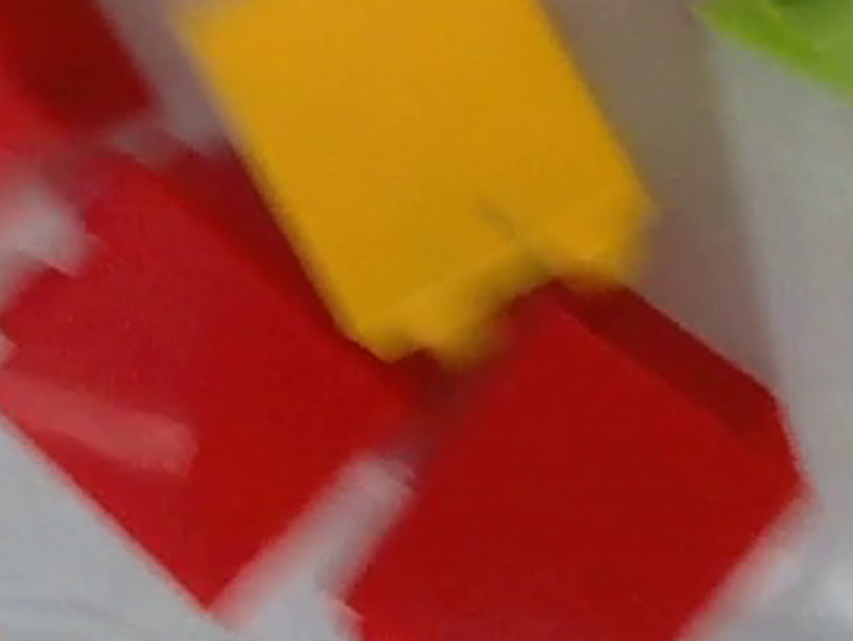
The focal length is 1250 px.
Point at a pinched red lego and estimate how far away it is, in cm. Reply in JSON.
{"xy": [181, 371], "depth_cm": 12.6}
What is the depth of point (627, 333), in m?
0.13
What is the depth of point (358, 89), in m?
0.12
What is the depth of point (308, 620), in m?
0.16
